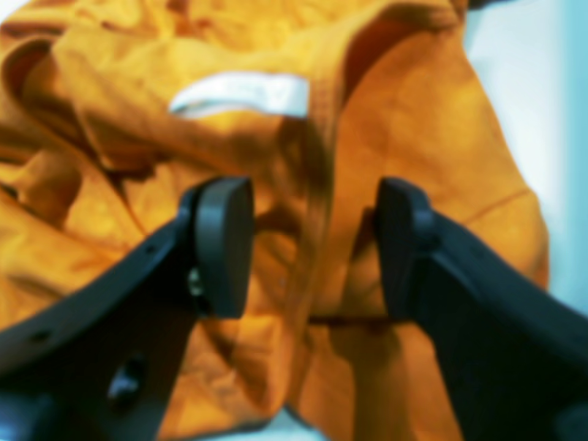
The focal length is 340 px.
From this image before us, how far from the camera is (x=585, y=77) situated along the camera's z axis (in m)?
0.14

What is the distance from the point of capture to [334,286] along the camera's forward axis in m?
0.12

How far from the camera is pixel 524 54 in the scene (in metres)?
0.15

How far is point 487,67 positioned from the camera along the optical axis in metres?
0.15

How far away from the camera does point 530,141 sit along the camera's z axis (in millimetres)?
138

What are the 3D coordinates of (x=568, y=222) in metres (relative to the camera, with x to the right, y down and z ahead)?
(0.107, 0.001, 0.125)

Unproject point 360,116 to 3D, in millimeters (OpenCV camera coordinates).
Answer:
(26, -41, 132)

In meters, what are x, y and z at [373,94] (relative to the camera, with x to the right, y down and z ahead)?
(0.032, -0.050, 0.132)

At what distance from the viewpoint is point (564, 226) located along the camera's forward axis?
12.5 cm

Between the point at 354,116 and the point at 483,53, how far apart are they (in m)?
0.08

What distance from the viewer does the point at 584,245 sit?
4.79 inches

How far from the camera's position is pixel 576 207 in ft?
0.41

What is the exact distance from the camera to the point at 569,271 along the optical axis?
0.12 metres
